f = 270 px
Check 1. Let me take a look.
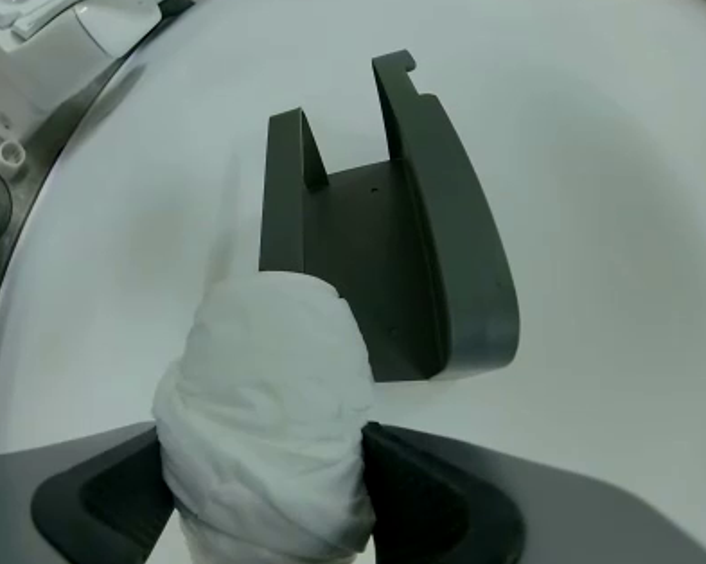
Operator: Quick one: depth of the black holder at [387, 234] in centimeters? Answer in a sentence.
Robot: I'd estimate 21.0 cm.
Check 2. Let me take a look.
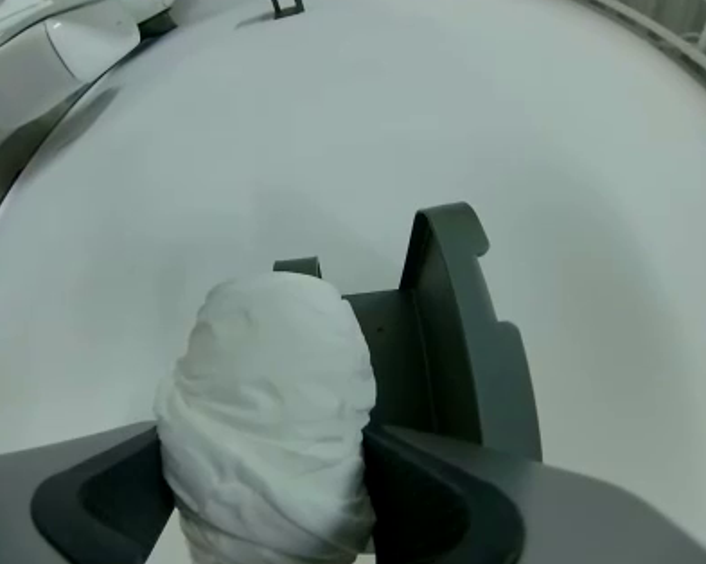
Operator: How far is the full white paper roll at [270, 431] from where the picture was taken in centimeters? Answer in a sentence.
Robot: I'd say 6.3 cm.
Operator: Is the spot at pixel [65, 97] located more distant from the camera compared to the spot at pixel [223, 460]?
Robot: yes
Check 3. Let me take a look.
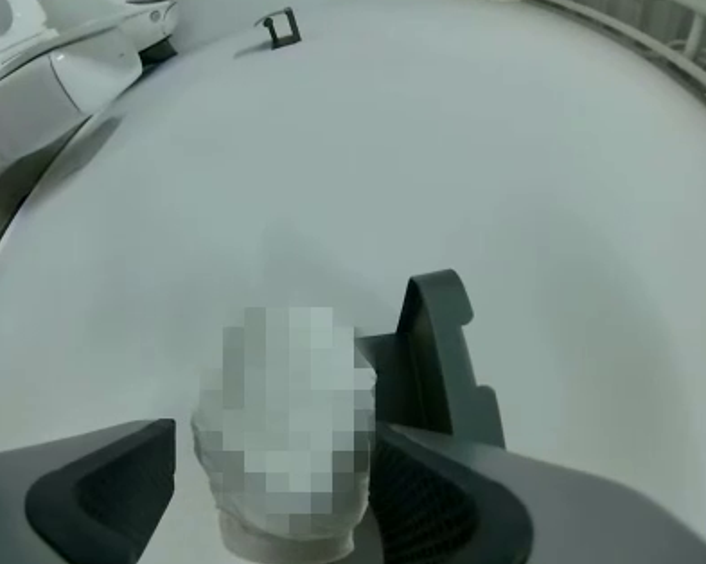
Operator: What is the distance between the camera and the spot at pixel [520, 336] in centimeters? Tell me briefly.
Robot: Maybe 21.0 cm.
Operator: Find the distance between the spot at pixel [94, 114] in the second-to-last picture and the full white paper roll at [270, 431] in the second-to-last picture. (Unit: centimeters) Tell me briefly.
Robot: Around 100.2 cm.
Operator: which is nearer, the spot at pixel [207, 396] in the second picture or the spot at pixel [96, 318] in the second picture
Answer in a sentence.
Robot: Pretty sure it's the spot at pixel [207, 396] in the second picture.
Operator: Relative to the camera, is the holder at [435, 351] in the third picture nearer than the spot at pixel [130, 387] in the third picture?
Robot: yes
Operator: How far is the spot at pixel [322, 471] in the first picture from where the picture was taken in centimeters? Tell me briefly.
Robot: Looks like 6.5 cm.
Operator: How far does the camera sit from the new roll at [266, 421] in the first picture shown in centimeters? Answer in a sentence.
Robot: The camera is 6.3 cm from the new roll at [266, 421] in the first picture shown.
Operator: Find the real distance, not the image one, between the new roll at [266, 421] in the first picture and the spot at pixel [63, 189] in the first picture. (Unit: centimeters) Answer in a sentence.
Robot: My estimate is 85.0 cm.
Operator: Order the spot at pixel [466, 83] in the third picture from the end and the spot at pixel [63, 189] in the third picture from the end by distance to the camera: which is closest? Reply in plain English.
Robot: The spot at pixel [466, 83] in the third picture from the end.
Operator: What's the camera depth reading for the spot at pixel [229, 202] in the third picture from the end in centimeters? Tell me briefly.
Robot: Roughly 25.9 cm from the viewpoint.
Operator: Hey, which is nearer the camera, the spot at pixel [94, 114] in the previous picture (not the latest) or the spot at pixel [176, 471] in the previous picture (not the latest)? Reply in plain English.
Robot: Should be the spot at pixel [176, 471] in the previous picture (not the latest).
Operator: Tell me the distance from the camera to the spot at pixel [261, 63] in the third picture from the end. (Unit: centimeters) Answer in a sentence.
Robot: It's about 36.4 cm away.
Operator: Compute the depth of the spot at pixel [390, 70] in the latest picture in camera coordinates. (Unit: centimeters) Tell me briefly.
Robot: 48.1 cm, roughly.
